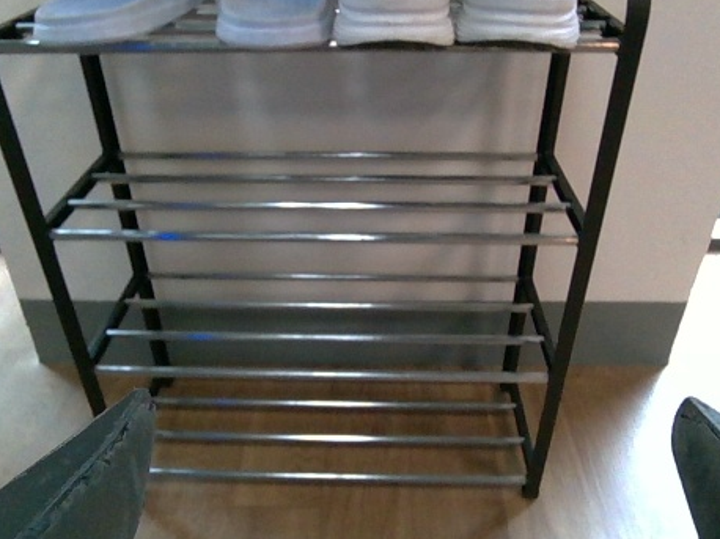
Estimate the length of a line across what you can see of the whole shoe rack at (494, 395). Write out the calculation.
Real size ~ 49.0 cm
Edge pixels: (24, 214), (604, 209)
Size in the image = sqrt((604 - 24)**2 + (214 - 209)**2) = 580 px
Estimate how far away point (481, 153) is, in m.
0.69
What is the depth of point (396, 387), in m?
0.84
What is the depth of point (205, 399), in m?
0.80
